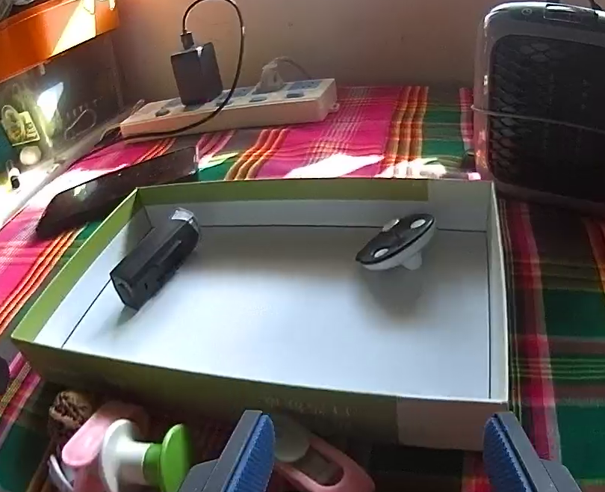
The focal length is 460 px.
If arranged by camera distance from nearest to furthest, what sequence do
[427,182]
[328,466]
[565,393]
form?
[328,466], [565,393], [427,182]

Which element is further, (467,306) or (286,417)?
(467,306)

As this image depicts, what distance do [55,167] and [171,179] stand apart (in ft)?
0.917

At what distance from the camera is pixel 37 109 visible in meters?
0.539

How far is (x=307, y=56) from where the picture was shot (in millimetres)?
568

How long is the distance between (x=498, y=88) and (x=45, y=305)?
0.290 meters

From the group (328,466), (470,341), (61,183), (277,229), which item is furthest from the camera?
(61,183)

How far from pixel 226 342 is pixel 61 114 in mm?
524

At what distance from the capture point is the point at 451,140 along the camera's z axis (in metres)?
0.378

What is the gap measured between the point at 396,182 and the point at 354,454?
0.152 m

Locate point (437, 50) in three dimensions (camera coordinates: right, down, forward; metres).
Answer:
(0.153, -0.240, 0.504)

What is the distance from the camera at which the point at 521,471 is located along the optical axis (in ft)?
0.254

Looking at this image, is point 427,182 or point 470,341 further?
point 427,182

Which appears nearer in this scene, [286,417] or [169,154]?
[286,417]

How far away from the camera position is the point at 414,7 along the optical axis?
487mm

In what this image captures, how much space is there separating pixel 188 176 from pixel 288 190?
131 mm

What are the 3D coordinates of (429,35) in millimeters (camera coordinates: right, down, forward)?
(142, -257, 498)

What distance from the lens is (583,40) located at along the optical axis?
0.202 metres

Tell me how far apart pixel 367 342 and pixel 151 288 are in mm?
134

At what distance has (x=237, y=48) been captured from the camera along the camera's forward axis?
23.42 inches

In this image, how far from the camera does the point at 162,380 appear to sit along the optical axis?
0.576ft

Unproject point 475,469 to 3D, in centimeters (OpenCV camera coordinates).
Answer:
(6.3, 8.2, 14.7)

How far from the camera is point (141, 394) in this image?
0.625 feet
